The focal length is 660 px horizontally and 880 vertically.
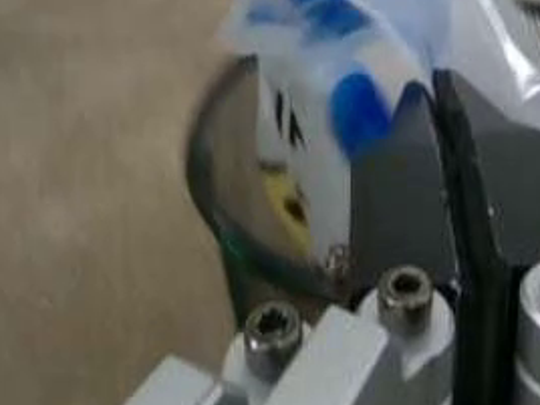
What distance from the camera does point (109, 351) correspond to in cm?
61.4

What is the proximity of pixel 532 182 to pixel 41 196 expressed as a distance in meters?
0.760

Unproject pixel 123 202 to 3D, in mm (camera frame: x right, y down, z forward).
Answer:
(-161, -2, 774)

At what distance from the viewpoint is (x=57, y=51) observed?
1082 mm

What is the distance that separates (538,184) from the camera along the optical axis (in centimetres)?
10.2

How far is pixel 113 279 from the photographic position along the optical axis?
2.236 ft

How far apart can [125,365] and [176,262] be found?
0.111 m

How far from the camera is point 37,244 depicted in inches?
28.92

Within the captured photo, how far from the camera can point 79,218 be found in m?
0.762

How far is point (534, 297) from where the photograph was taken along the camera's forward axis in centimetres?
8.6

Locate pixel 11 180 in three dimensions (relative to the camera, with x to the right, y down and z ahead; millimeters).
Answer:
(-302, -23, 829)

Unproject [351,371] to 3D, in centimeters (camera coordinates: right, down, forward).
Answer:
(0.9, 1.4, 7.4)

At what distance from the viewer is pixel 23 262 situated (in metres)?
0.715

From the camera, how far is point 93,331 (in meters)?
0.633
